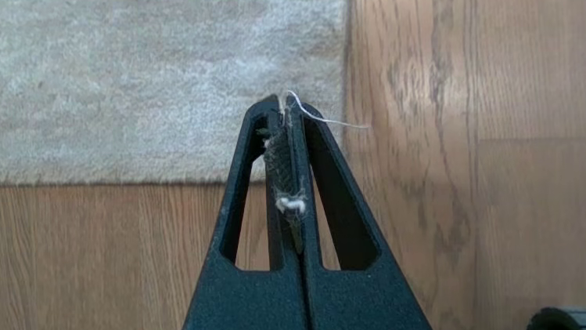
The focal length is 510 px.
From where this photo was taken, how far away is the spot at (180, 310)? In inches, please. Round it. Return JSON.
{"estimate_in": 23}
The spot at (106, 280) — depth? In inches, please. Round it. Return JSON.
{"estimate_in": 23}
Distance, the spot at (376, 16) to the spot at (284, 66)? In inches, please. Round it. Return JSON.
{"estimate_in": 5}
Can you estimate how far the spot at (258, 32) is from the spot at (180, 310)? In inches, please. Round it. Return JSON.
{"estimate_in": 13}
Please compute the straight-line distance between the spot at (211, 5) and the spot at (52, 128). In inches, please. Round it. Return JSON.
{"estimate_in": 9}
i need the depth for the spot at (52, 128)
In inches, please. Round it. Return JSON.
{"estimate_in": 22}
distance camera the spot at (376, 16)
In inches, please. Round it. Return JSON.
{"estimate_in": 23}
